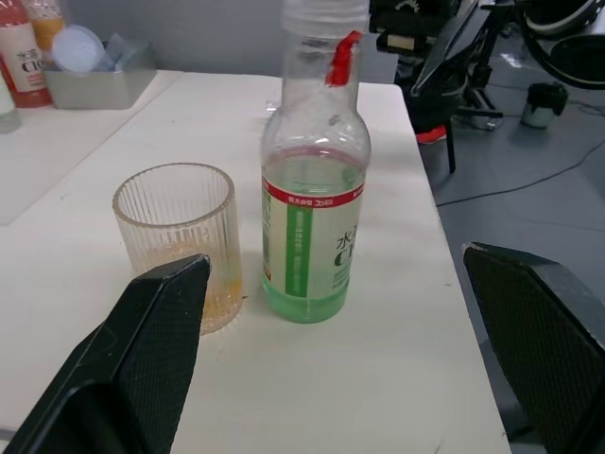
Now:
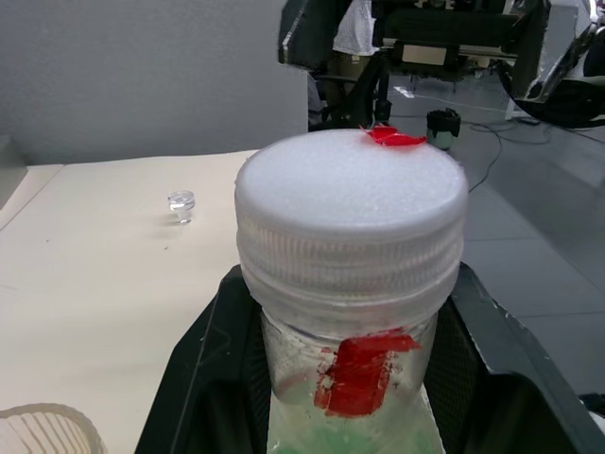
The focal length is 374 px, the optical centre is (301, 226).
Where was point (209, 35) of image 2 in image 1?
out of view
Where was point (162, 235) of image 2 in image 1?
[257, 129]
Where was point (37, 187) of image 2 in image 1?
[164, 85]
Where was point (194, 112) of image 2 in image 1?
hidden
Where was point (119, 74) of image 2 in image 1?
out of view
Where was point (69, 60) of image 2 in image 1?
out of view
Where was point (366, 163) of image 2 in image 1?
out of view
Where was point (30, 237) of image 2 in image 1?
[160, 117]
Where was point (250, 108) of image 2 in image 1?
hidden
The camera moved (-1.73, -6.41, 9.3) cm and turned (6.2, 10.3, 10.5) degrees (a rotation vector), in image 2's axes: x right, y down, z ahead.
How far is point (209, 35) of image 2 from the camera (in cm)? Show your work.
In image 1: out of view, so can't triangulate
Depth ≈ 53.9 cm
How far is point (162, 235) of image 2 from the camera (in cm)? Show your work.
In image 1: (257, 129)
Lens distortion: small
Corrected for the turn = (257, 129) rotated by (-6.2, -10.3, -10.5) degrees = (175, 184)
Disparity in y = 184 − 235 = -51 px
Pixels from centre = 184 − 226 = -42 px
Depth = (focal length × move down − pixels from centre × move ahead) / disparity = (374 × (-6.41) − (-42) × 9.3) / (-51) = (-2397.34 − (-390.6)) / (-51) = -2006.74 / (-51) = 39.3 cm
